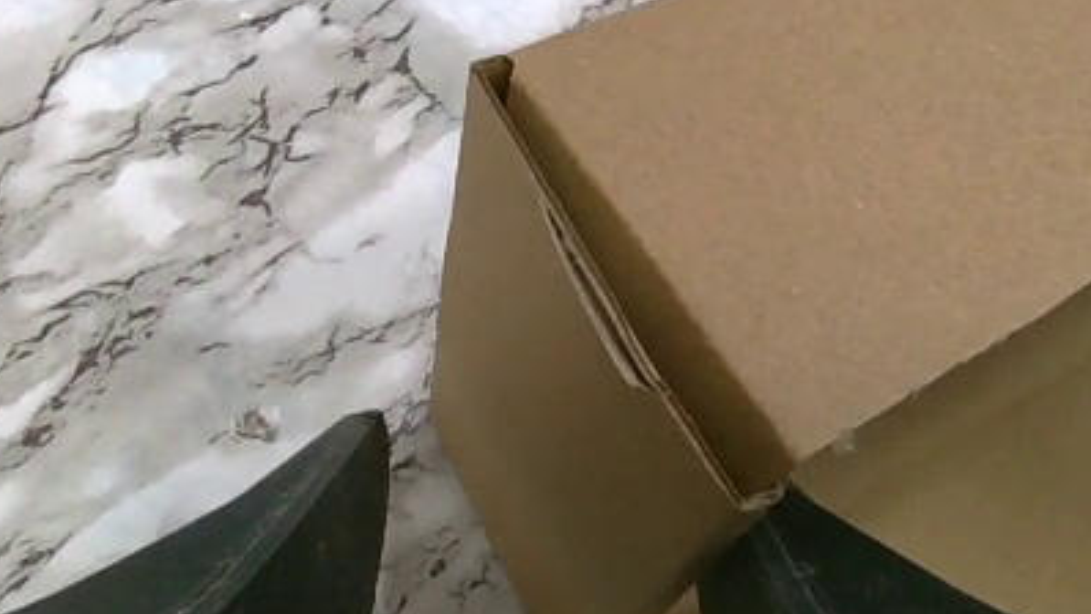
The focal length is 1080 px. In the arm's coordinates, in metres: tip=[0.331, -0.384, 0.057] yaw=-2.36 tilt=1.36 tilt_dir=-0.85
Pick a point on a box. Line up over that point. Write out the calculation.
Box: at (867, 220)
Going straight down, the gripper lands at: (534, 444)
Offset right in the image: about 0.020 m
Offset up in the image: about 0.003 m
Image right, in the arm's axes = (cos(yaw), sin(yaw)) = (cos(-2.36), sin(-2.36)) = (-0.710, -0.704)
Image up, in the arm's axes = (-sin(yaw), cos(yaw)) = (0.704, -0.710)
Move = offset right * image right + offset up * image up = 0.020 * (-0.710, -0.704) + 0.003 * (0.704, -0.710) = (-0.012, -0.016) m
Target = tip + move = (0.331, -0.384) + (-0.012, -0.016) = (0.319, -0.400) m
Distance to move = sqrt((-0.012)^2 + (-0.016)^2) = 0.02000 m
Lined up before the move (within 0.02 m)? 0.02000 >= 0.02, so no
